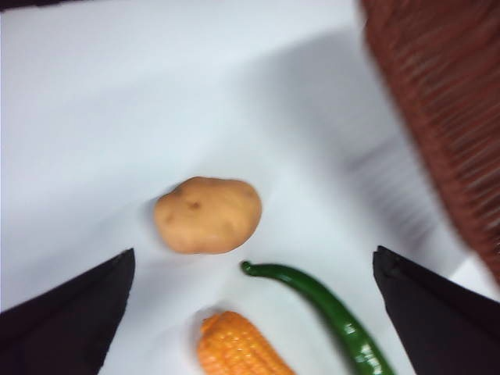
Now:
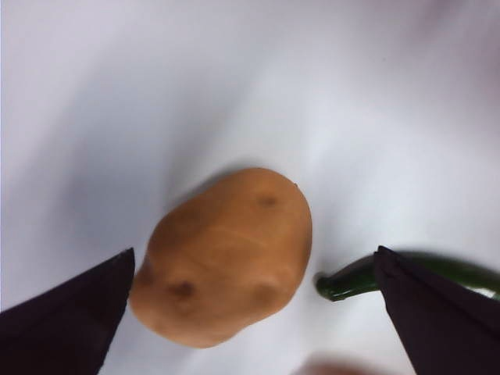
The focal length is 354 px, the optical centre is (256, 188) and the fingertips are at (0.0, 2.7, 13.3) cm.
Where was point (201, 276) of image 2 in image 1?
[205, 203]
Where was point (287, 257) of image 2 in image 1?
[246, 219]
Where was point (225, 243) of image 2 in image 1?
[224, 195]
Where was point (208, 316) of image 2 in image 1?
[199, 223]
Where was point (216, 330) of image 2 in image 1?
[198, 232]
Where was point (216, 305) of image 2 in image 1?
[206, 219]
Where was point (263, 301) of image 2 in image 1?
[226, 232]
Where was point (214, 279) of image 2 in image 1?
[212, 207]
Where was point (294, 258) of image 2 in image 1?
[249, 223]
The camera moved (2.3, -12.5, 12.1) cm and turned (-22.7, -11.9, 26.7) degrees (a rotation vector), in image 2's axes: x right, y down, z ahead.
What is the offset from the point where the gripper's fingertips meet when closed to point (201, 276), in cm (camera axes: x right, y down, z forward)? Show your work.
Same point in image 1: (205, 203)
Lens distortion: small
Corrected for the turn = (205, 203) rotated by (22.7, 11.9, -26.7) degrees = (255, 68)
Shift in y = 68 − 276 = -208 px
Pixels from centre = 68 − 188 = -120 px
Depth = (focal length × move down − pixels from centre × move ahead) ÷ shift = (354 × (-12.5) − (-120) × 12.1) ÷ (-208) = (-4425 − (-1452)) ÷ (-208) = -2973 ÷ (-208) = 14.3 cm
Right of the camera = (x − centre x) × depth ÷ focal length = (201 − 256) × 14.3 ÷ 354 = -2.2 cm
Down from the camera = (y − centre y) × depth ÷ focal length = (276 − 188) × 14.3 ÷ 354 = 3.6 cm
Offset = (right, down, depth) − fingertips = (-2.2, 3.6, 14.3) − (0.0, 2.7, 13.3) = (-2.2, 0.9, 1.0) cm
Between the fingers? maybe
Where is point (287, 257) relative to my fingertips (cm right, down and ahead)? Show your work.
Same point in image 1: (246, 219)
Lens distortion: small
Corrected for the turn = (246, 219) rotated by (22.7, 11.9, -26.7) degrees = (302, 63)
Shift in y = 63 − 257 = -194 px
Pixels from centre = 63 − 188 = -125 px
Depth = (focal length × move down − pixels from centre × move ahead) ÷ shift = (354 × (-12.5) − (-125) × 12.1) ÷ (-194) = (-4425 − (-1512.5)) ÷ (-194) = -2912.5 ÷ (-194) = 15.0 cm
Right of the camera = (x − centre x) × depth ÷ focal length = (287 − 256) × 15.0 ÷ 354 = 1.3 cm
Down from the camera = (y − centre y) × depth ÷ focal length = (257 − 188) × 15.0 ÷ 354 = 2.9 cm
Offset = (right, down, depth) − fingertips = (1.3, 2.9, 15.0) − (0.0, 2.7, 13.3) = (1.3, 0.2, 1.7) cm
Between the fingers? no
